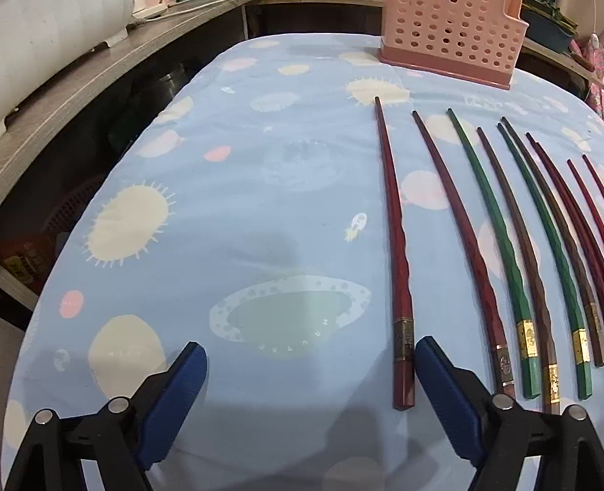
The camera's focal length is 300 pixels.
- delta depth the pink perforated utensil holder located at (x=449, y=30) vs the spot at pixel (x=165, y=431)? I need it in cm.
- Roughly 18.1 centimeters.
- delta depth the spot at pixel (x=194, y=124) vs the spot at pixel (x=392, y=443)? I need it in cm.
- Roughly 13.6 centimeters.
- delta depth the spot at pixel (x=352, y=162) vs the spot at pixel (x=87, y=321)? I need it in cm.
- Roughly 5.7 centimeters.
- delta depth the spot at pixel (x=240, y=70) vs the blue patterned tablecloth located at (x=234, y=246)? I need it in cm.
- Roughly 14.5 centimeters.
